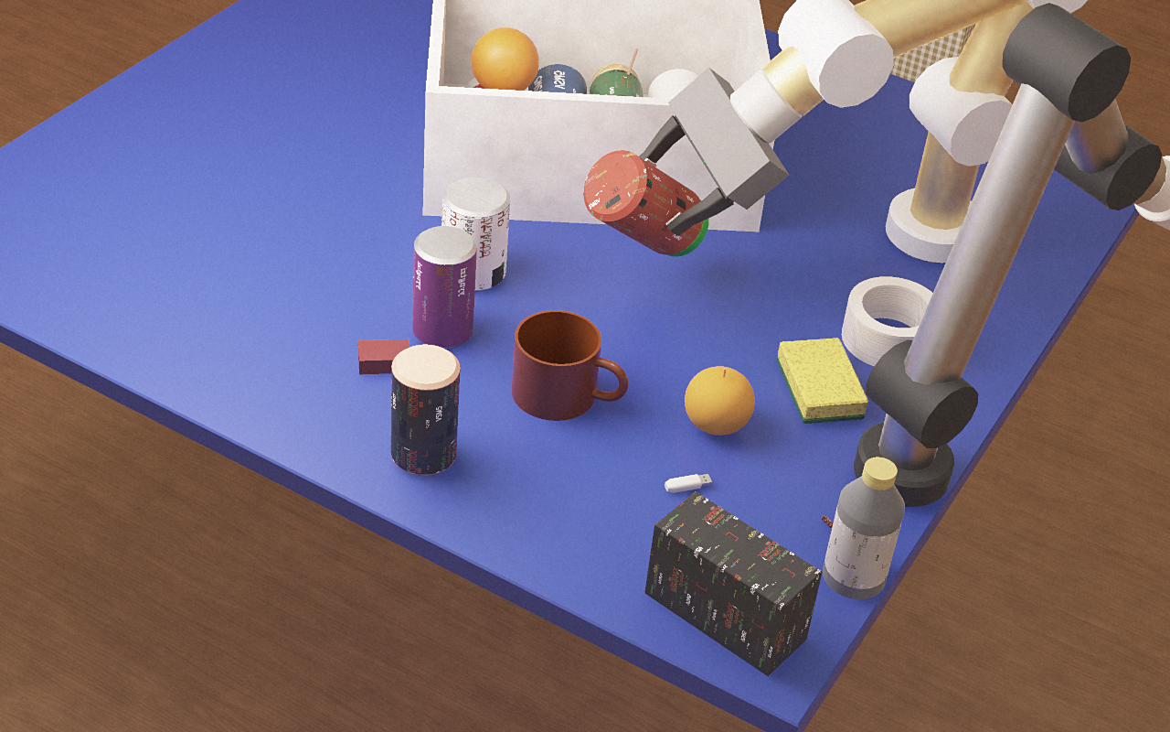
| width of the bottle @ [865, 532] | 0.06 m |
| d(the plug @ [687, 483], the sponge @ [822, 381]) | 0.21 m |
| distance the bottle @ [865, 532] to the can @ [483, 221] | 0.57 m |
